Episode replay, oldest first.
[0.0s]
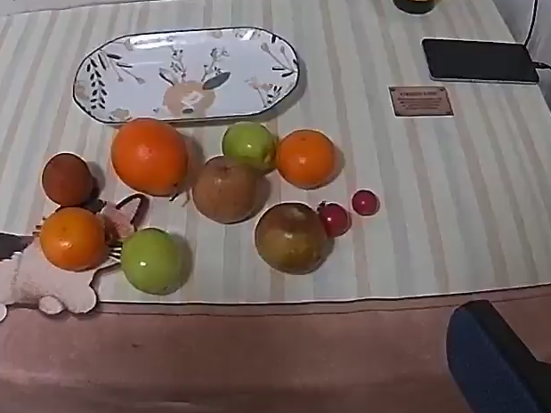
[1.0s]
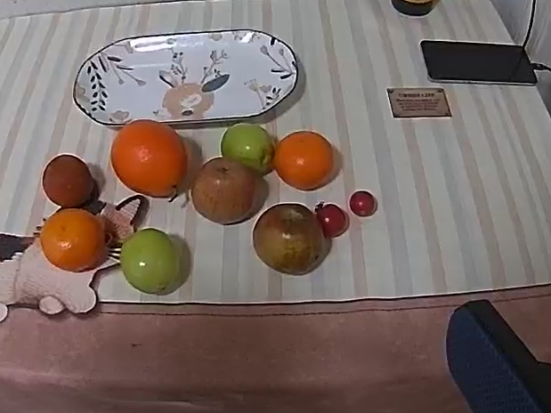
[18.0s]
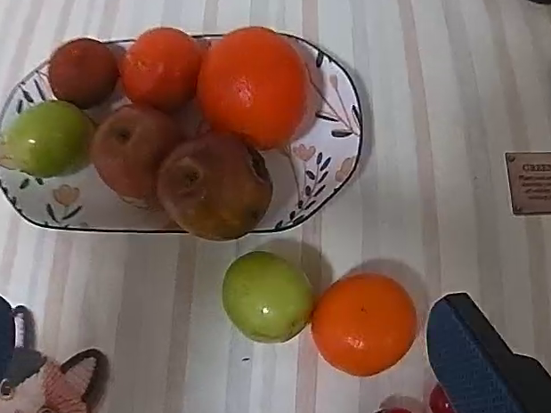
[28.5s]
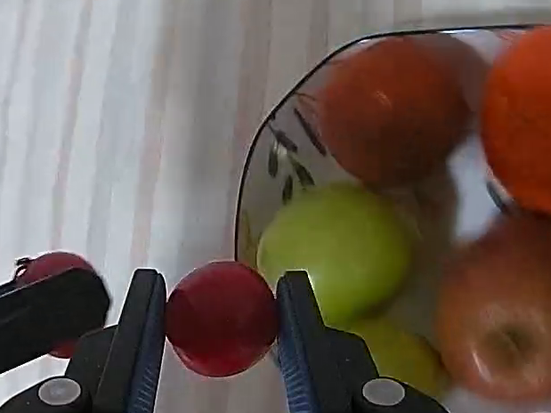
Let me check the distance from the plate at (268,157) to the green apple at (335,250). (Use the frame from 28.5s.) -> 0.069 m
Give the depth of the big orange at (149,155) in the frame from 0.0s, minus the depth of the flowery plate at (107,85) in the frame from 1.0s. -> -0.147 m
